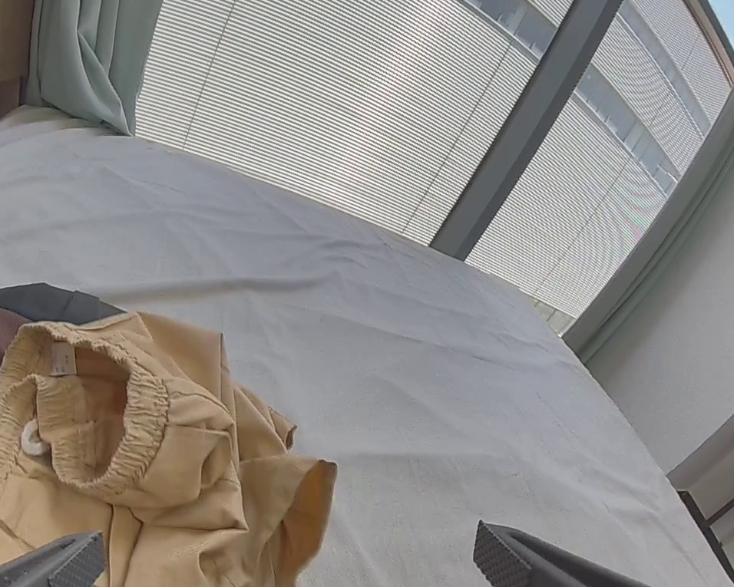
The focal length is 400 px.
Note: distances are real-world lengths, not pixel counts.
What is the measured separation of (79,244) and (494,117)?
147.9 cm

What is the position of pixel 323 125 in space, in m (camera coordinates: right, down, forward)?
(-0.127, -0.553, 1.268)

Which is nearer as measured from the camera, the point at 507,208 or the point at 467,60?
the point at 467,60

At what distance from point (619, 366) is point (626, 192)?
2.784 ft

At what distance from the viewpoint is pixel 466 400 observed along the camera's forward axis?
71.0cm

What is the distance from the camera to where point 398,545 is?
38.0 centimetres

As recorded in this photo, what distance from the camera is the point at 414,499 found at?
0.447m

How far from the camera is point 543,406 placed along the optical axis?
2.904 ft

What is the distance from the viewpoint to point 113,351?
22.8 cm

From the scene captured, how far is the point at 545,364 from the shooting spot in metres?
1.139

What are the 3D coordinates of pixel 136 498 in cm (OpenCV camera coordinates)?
(-14.8, 13.5, 21.1)

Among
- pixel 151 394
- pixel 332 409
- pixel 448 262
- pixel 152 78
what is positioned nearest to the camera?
pixel 151 394

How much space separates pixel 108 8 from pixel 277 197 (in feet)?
2.263

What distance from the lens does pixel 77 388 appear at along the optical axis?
24.2 cm

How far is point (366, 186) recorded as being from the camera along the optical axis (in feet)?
4.755

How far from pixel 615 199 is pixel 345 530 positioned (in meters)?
1.961

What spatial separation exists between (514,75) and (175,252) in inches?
55.72

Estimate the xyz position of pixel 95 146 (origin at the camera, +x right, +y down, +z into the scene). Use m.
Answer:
(-0.640, -0.382, 0.804)

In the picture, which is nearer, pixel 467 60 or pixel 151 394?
pixel 151 394

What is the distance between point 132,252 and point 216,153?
765 millimetres

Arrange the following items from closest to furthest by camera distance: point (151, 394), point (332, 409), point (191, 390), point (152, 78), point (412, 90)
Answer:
point (151, 394)
point (191, 390)
point (332, 409)
point (152, 78)
point (412, 90)

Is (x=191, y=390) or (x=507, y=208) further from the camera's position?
(x=507, y=208)

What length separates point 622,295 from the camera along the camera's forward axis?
1.899 meters
